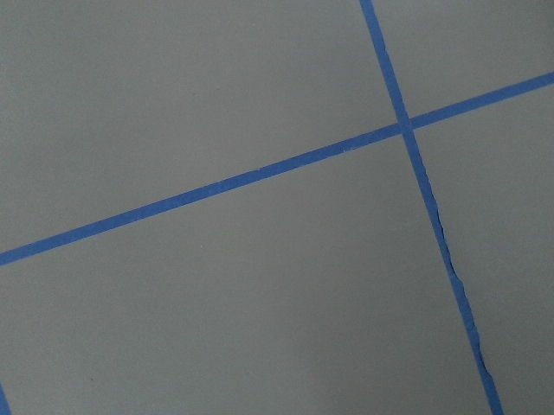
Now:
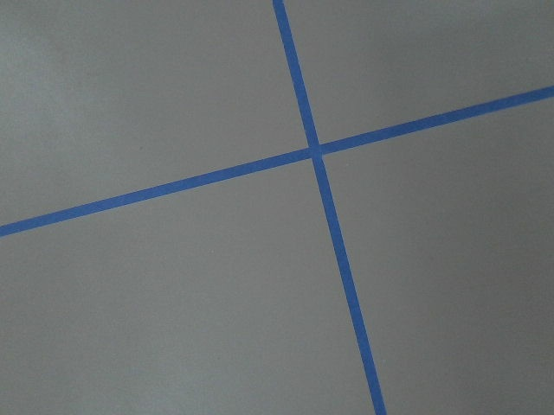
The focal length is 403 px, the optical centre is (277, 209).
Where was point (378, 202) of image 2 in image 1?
[34, 322]
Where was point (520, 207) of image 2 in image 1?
[183, 315]
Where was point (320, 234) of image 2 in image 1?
out of view
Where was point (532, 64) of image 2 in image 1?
[185, 163]
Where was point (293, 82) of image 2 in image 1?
out of view
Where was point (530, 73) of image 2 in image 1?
[183, 173]
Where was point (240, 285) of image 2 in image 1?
out of view
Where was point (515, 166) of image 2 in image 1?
[174, 273]
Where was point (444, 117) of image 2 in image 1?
[96, 226]
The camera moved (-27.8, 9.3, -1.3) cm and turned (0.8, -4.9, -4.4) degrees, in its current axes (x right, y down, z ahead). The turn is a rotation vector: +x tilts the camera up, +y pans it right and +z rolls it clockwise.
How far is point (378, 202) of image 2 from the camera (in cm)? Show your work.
Same point in image 1: (34, 322)
Lens distortion: small
With the camera's turn undone = (34, 322) rotated by (-0.8, 4.9, 4.4) degrees = (70, 306)
Disparity in x = 70 - 378 = -308 px
Pixels from centre = 70 - 277 = -207 px
Depth = (focal length · move right - pixels from centre · move ahead) / disparity = (403 · (-27.8) - (-207) · (-1.3)) / (-308) = (-11203.4 - 269.1) / (-308) = -11472.5 / (-308) = 37.2 cm
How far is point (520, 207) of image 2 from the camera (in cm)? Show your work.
Same point in image 1: (183, 315)
Lens distortion: small
With the camera's turn undone = (183, 315) rotated by (-0.8, 4.9, 4.4) degrees = (211, 313)
Disparity in x = 211 - 520 = -309 px
Pixels from centre = 211 - 277 = -66 px
Depth = (focal length · move right - pixels from centre · move ahead) / disparity = (403 · (-27.8) - (-66) · (-1.3)) / (-309) = (-11203.4 - 85.8) / (-309) = -11289.2 / (-309) = 36.5 cm
